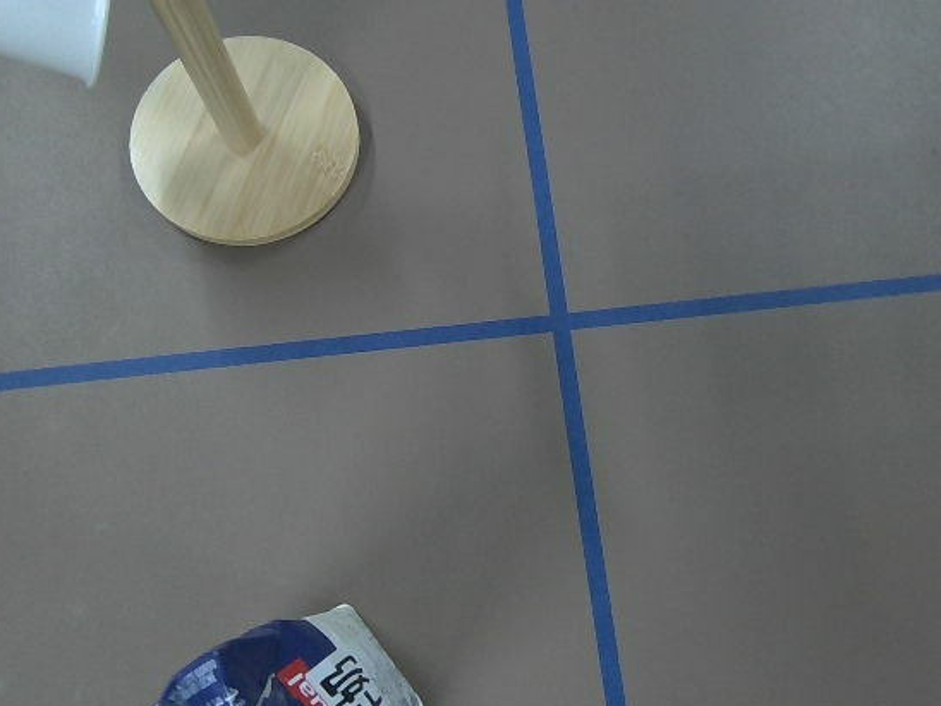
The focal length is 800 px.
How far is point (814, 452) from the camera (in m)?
0.43
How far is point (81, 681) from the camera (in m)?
0.40
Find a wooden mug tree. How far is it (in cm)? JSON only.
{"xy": [244, 129], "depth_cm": 43.1}
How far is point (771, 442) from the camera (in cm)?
43.3
